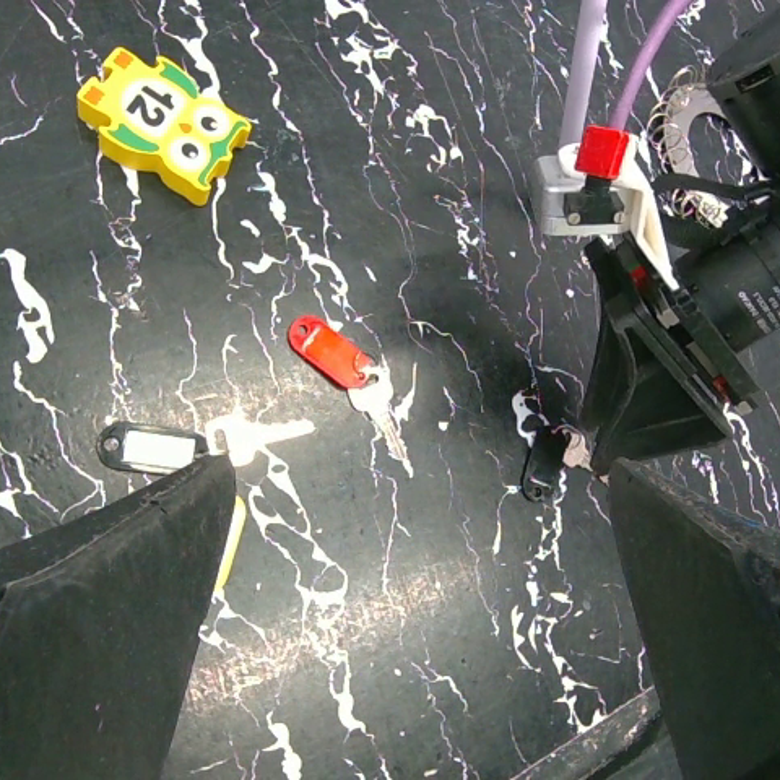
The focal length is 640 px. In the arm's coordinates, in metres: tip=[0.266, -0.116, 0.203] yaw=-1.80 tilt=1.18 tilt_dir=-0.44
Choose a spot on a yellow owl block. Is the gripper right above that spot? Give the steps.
Yellow owl block: pixel (153, 121)
Where the gripper would land: (249, 518)
Gap right in the picture: about -0.067 m
Gap up in the picture: about 0.185 m
Picture right, in the arm's axes = (cos(yaw), sin(yaw)) = (cos(-1.80), sin(-1.80)) = (-0.227, -0.974)
Picture up, in the arm's axes = (-sin(yaw), cos(yaw)) = (0.974, -0.227)
Move = gap right * picture right + gap up * picture up = -0.067 * (-0.227, -0.974) + 0.185 * (0.974, -0.227) = (0.195, 0.023) m
Target = tip + move = (0.266, -0.116) + (0.195, 0.023) = (0.461, -0.093) m
Distance to move = sqrt(0.195^2 + 0.023^2) = 0.196 m
Lined up (within 0.02 m)? 0.196 >= 0.02, so no
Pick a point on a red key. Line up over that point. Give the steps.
Red key: pixel (319, 345)
Where the gripper would land: (249, 518)
Gap right in the picture: about 0.028 m
Gap up in the picture: about 0.091 m
Picture right, in the arm's axes = (cos(yaw), sin(yaw)) = (cos(-1.80), sin(-1.80)) = (-0.227, -0.974)
Picture up, in the arm's axes = (-sin(yaw), cos(yaw)) = (0.974, -0.227)
Move = gap right * picture right + gap up * picture up = 0.028 * (-0.227, -0.974) + 0.091 * (0.974, -0.227) = (0.082, -0.048) m
Target = tip + move = (0.266, -0.116) + (0.082, -0.048) = (0.348, -0.164) m
Distance to move = sqrt(0.082^2 + (-0.048)^2) = 0.095 m
Lined up to begin with (within 0.02 m)? 0.095 >= 0.02, so no
